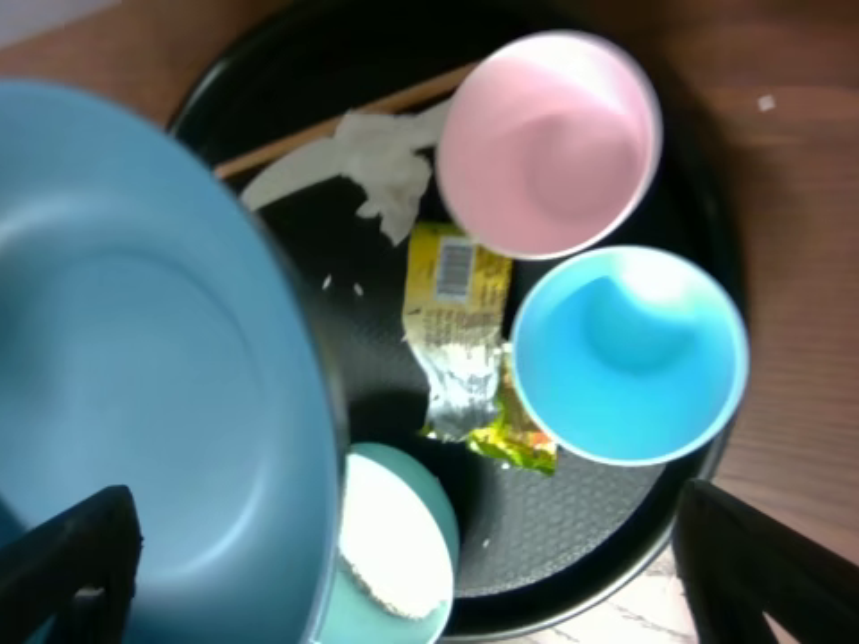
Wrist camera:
distance from camera to the round black tray at (x=564, y=533)? (Unit: inches) Answer in a sentence.
Answer:
Seen from the camera, the round black tray at (x=564, y=533) lies at a depth of 11.9 inches.
How far forward of the tool tip is the light-blue cup at (x=629, y=333), along the tool axis? (Unit: inches) Answer in a sentence.
Answer:
The approach depth from the fingertips to the light-blue cup at (x=629, y=333) is about 6.9 inches.
In which direction and by how much should the end effector translate sideways to align with the light-blue cup at (x=629, y=333)? (Unit: inches) Answer in a sentence.
Answer:
In the left-right direction, the light-blue cup at (x=629, y=333) is displaced from the claw by 4.2 inches right.
Please state the horizontal and vertical adjustment that aligns the gripper's axis with the round black tray at (x=564, y=533). (Unit: inches) Answer in a sentence.
Answer:
To aim the arm at the round black tray at (x=564, y=533), jog it 3.3 inches right and 6.2 inches down.
